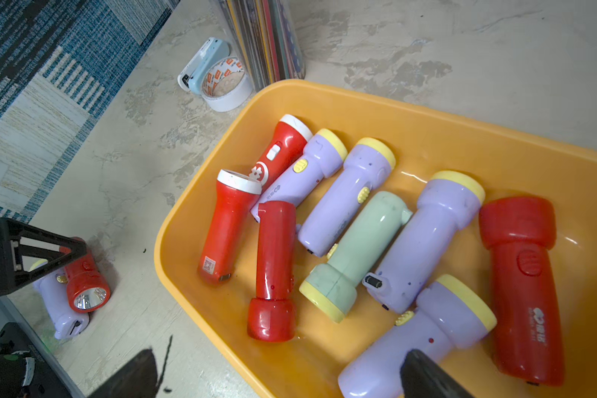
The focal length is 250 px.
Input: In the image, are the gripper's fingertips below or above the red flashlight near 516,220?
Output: below
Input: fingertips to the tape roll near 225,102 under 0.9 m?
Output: yep
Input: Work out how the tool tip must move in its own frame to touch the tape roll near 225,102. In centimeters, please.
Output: left: 9.1 cm / up: 6.8 cm / forward: 38.3 cm
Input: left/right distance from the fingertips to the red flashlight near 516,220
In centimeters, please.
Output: right: 18.1 cm
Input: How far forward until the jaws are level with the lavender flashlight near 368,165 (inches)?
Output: 7.2 in
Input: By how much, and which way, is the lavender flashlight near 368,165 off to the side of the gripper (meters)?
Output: right: 0.084 m
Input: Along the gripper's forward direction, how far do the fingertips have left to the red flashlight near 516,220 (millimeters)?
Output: 115 mm
